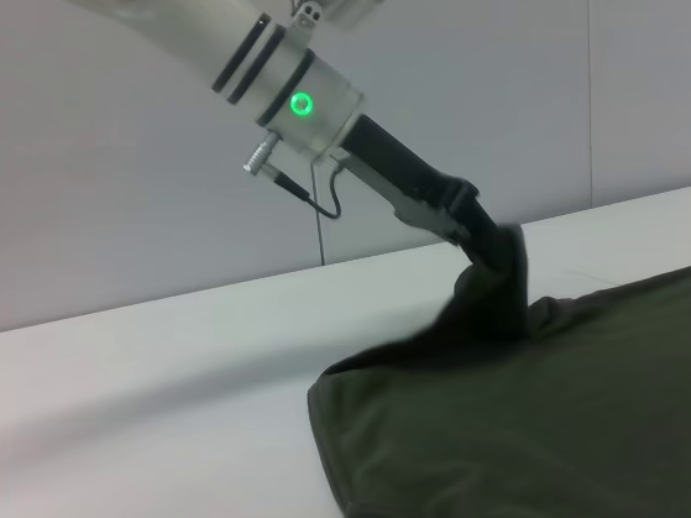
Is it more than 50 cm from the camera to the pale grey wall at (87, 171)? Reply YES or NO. YES
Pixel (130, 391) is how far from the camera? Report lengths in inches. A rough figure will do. I'd say 22 in.
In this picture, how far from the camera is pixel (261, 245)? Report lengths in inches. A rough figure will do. Estimated at 33 in.
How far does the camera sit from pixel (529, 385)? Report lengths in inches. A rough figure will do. Roughly 19 in.
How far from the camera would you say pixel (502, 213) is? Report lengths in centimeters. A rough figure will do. Depth: 95 cm.
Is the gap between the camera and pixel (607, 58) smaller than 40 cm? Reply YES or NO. NO
